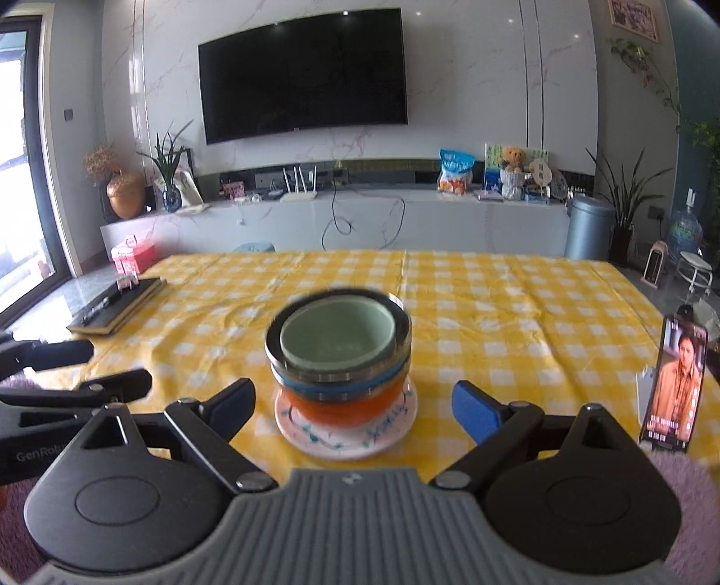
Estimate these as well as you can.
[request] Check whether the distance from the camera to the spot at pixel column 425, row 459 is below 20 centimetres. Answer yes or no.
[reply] No
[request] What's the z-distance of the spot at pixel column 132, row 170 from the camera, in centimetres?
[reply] Roughly 199.4 centimetres.
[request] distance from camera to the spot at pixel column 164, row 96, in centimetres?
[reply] Depth: 170.7 centimetres.
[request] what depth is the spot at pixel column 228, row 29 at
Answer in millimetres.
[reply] Maybe 1460 millimetres.
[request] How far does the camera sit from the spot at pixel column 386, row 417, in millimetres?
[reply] It's 310 millimetres away.
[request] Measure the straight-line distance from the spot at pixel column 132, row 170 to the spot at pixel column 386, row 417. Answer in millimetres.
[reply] I'd say 2639 millimetres.
